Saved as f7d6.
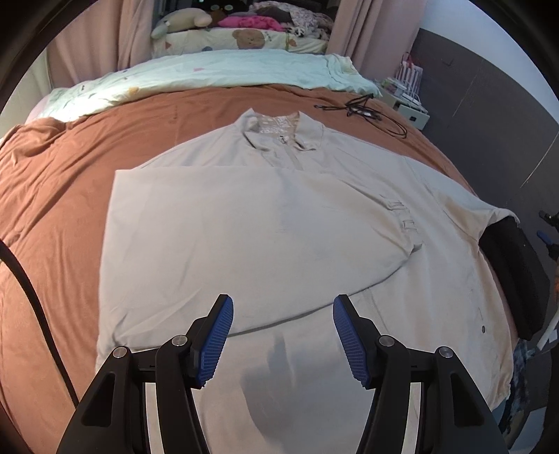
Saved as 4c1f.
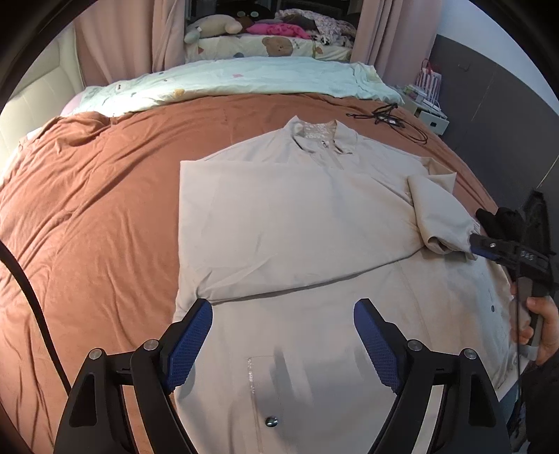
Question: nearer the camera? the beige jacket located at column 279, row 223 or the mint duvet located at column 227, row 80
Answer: The beige jacket.

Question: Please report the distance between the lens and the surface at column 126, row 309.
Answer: 22.1 centimetres.

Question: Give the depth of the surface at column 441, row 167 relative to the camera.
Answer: 47.2 centimetres.

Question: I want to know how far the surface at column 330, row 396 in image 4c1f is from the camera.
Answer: 18.7 centimetres.

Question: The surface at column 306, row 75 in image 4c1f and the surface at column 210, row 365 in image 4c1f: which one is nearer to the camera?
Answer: The surface at column 210, row 365 in image 4c1f.

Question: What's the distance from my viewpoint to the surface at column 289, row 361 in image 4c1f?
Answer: 21.1 centimetres.

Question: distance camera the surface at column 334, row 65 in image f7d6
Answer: 74.7 centimetres.

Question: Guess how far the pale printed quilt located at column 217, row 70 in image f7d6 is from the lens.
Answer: 53.8 centimetres.

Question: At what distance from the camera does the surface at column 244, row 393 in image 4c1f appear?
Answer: 18.5 centimetres.

